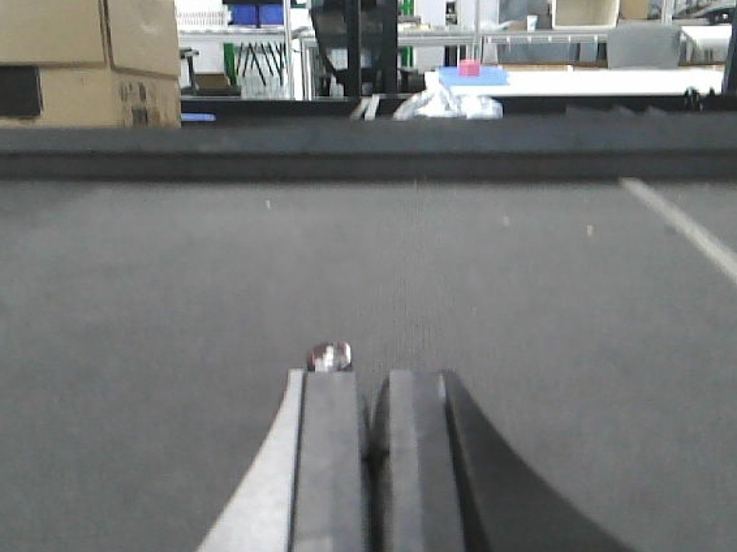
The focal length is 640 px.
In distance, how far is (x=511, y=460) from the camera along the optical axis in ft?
0.316

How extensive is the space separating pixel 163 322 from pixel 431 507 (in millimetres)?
478

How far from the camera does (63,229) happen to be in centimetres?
73.9

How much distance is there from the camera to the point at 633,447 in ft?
1.250

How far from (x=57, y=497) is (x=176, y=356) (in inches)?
5.73

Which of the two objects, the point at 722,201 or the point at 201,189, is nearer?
the point at 722,201

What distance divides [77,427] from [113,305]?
0.174 meters

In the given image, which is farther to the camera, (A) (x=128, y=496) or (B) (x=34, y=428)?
(B) (x=34, y=428)

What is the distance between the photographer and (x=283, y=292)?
1.899 feet

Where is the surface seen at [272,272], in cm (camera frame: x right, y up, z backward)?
(-9.2, 0.3, -61.8)

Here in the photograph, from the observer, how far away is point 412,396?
10.9 cm

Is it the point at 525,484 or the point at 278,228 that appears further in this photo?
the point at 278,228

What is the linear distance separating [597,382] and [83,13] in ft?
2.629

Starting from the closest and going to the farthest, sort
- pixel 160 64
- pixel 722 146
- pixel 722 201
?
pixel 722 201
pixel 722 146
pixel 160 64

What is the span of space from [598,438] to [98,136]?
2.550ft

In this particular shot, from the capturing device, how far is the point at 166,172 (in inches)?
36.01

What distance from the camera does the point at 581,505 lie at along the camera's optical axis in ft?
1.123

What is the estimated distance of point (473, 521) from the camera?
8.4 cm

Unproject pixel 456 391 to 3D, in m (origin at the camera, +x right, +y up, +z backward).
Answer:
(0.015, -0.020, -0.114)

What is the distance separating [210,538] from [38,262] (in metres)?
0.654

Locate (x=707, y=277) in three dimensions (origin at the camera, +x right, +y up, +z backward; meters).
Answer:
(0.310, -0.001, -0.592)

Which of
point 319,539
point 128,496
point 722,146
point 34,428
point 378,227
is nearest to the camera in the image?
point 319,539

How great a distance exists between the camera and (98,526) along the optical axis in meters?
0.334
